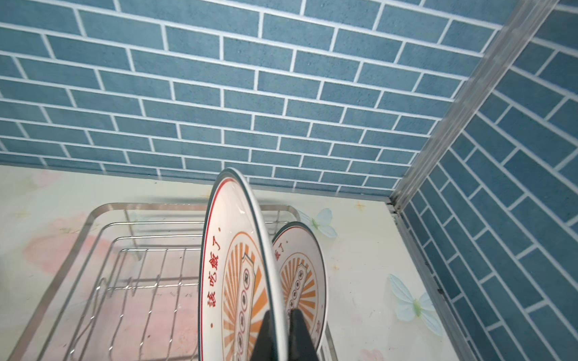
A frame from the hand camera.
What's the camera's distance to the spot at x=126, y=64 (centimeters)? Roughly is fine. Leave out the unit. 40
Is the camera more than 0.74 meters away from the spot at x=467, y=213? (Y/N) N
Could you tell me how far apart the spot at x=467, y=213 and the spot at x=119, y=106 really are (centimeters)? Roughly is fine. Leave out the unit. 73
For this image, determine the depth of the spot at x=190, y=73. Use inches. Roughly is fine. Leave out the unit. 17
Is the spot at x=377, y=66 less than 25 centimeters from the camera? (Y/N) N
